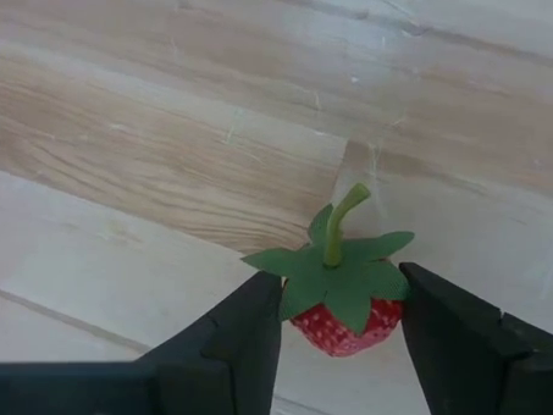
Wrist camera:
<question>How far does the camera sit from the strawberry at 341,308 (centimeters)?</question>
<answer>9.1 cm</answer>
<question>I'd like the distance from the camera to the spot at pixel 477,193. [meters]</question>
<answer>0.109 m</answer>
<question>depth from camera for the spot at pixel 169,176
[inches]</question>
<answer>5.1 in</answer>
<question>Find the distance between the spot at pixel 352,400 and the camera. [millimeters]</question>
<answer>127 mm</answer>
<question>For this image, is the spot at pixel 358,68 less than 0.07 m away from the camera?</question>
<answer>no</answer>
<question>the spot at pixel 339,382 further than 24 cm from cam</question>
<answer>no</answer>
